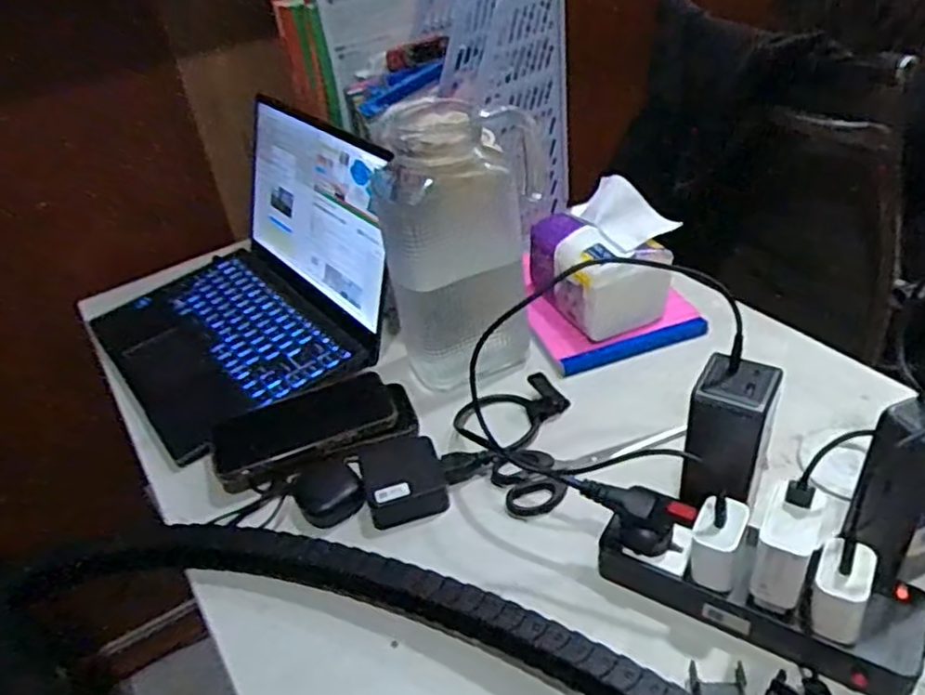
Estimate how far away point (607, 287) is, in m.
0.669
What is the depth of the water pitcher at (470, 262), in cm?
67.0
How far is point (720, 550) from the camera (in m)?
0.436
